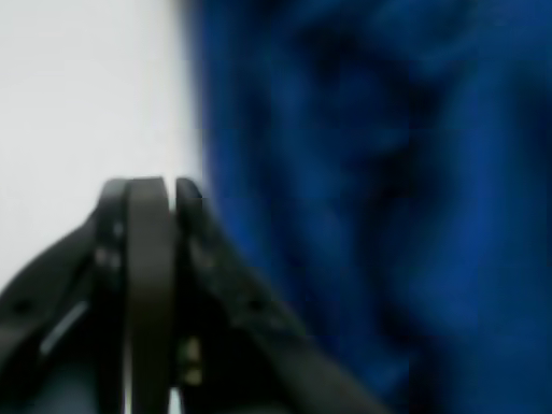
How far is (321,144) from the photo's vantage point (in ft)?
0.595

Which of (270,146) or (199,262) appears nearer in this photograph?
(199,262)

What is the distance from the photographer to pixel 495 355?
0.567 ft

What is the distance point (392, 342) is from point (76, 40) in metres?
0.129

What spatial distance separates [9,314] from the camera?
0.251 feet

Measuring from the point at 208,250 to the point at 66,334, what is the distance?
0.028 m

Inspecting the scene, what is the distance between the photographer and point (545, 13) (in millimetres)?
200

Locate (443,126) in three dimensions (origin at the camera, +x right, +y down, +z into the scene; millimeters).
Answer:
(46, -23, 184)

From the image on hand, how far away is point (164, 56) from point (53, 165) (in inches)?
1.88

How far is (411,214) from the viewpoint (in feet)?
0.584

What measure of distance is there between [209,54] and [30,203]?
7.0cm

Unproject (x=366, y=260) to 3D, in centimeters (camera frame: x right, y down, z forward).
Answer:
(2.4, 1.5, 17.3)

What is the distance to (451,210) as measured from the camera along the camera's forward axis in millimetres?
177

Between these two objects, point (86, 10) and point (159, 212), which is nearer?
point (159, 212)

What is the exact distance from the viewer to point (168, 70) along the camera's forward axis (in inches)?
7.04

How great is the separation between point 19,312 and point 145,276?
0.022 m

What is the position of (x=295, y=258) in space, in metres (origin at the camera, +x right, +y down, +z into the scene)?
(0.004, 0.015, 0.169)

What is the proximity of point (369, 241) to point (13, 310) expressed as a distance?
116 mm

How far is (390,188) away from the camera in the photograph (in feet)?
0.597

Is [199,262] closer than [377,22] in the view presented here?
Yes

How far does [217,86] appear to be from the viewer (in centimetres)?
17.8
